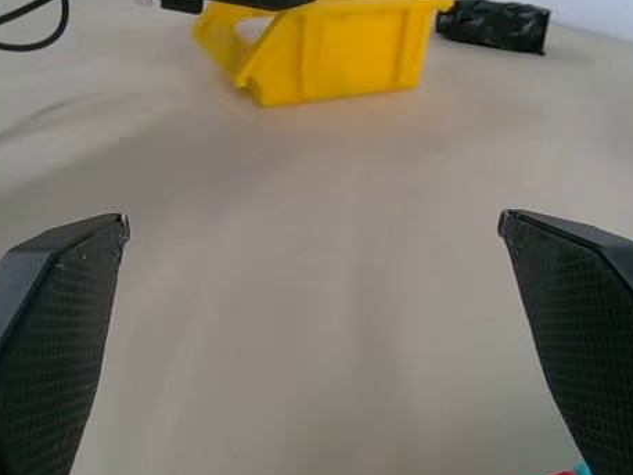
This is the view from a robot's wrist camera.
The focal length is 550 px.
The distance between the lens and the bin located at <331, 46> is 40.2 centimetres.
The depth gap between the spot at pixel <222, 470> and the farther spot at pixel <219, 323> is 5.1 centimetres.
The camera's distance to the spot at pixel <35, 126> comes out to 36.1 centimetres.
